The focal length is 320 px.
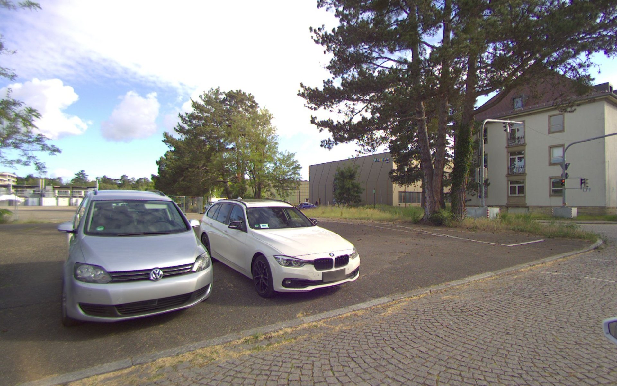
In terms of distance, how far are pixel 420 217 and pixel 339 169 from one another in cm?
3108

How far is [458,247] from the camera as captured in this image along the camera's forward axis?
31.8 ft

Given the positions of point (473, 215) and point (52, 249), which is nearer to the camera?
point (52, 249)

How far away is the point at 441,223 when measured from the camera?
16595 mm

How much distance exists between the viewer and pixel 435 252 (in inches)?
342

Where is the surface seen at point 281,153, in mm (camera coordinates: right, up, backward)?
(-4107, 5600, -43844)

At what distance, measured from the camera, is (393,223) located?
1635 centimetres

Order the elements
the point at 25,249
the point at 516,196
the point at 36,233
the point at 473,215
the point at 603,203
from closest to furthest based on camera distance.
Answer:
1. the point at 25,249
2. the point at 36,233
3. the point at 473,215
4. the point at 603,203
5. the point at 516,196

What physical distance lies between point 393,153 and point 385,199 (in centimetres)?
1227

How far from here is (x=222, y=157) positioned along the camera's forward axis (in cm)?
4326

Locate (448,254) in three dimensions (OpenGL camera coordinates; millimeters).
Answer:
(3687, -1515, -8454)

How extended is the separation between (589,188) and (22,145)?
1802 inches

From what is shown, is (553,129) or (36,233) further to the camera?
(553,129)

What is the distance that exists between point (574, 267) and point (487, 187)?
129 ft

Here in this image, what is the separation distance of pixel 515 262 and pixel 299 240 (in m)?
5.90

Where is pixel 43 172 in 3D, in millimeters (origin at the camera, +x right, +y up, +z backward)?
(-10808, 897, -12778)

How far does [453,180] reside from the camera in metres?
17.6

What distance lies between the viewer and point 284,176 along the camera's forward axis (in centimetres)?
4543

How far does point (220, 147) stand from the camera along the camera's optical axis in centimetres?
4728

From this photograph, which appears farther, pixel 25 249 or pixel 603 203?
pixel 603 203

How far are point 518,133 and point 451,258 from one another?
1738 inches

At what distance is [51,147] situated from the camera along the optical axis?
1191cm

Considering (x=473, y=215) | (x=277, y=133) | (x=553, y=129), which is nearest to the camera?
(x=473, y=215)
